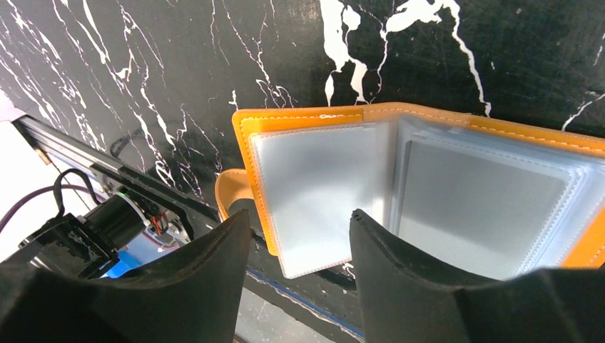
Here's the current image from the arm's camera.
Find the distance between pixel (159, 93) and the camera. 0.229 m
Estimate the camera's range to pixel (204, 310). 0.082 m
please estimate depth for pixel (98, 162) 0.429 m
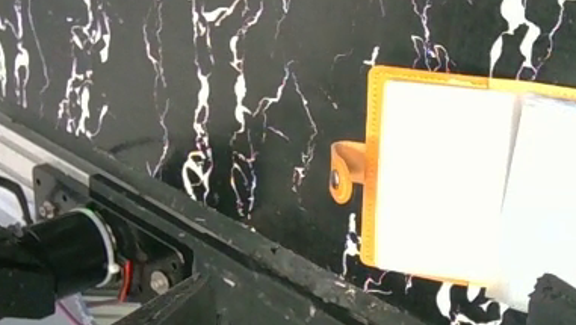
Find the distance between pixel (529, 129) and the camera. 0.271 m
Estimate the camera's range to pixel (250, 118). 0.408 m
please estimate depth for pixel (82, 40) 0.510 m
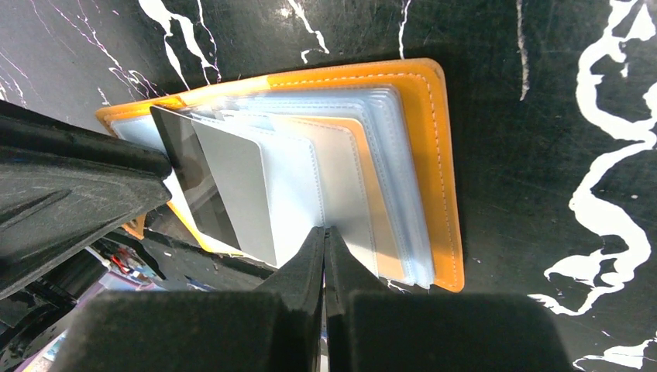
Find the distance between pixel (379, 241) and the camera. 0.132 m
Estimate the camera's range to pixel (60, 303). 0.351 m
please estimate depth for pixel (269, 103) 0.110 m
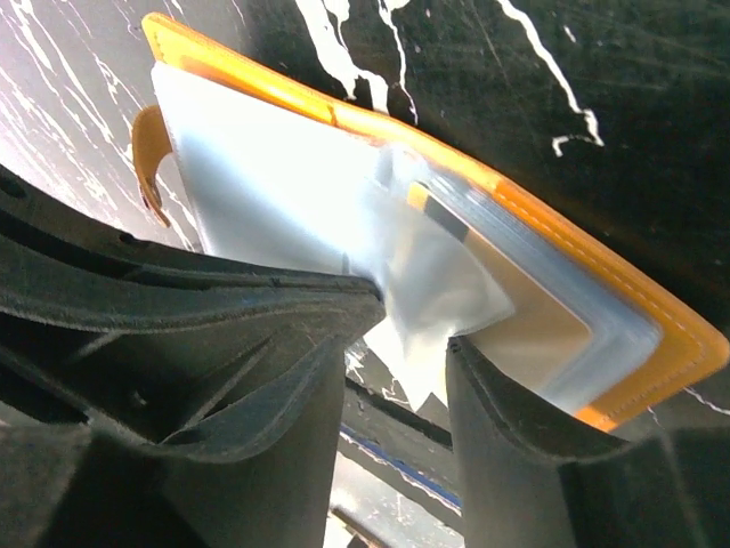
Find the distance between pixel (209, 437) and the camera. 0.073 m
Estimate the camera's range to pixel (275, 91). 0.126 m
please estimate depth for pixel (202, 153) 0.151 m
